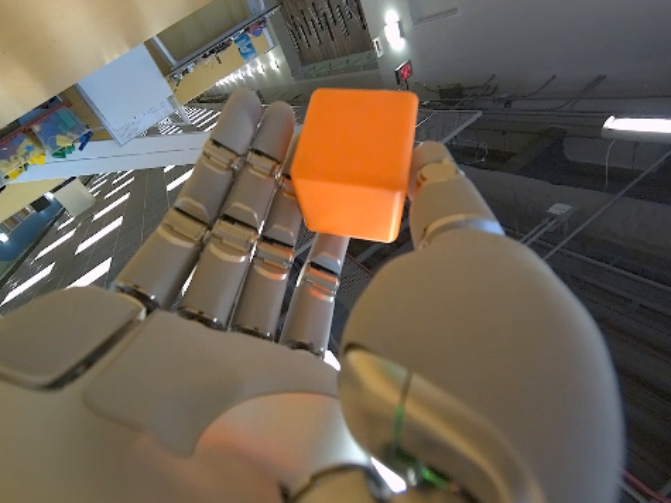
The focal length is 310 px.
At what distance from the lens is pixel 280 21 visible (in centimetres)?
761.7

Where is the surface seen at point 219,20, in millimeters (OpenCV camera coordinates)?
(-1563, -2846, 4101)

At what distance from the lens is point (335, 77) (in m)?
6.750

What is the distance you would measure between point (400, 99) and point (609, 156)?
4.857m

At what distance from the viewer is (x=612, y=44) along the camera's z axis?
346.1 cm

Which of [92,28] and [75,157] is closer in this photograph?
[92,28]

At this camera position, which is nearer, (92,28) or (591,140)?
(92,28)

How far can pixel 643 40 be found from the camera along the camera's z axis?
10.776 ft

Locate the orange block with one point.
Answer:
(353, 161)

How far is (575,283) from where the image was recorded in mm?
3211

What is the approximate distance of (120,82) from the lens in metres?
3.626

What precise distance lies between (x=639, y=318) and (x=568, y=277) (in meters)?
0.574

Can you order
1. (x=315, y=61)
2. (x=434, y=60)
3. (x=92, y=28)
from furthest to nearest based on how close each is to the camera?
(x=315, y=61) > (x=434, y=60) > (x=92, y=28)

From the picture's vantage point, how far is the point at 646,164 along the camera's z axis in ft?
12.003

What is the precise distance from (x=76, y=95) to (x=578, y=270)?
5.944m

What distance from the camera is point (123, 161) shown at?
4.180 m

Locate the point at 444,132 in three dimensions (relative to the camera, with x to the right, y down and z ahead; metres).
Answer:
(1.156, -1.195, 3.580)

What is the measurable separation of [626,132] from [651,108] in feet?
4.606
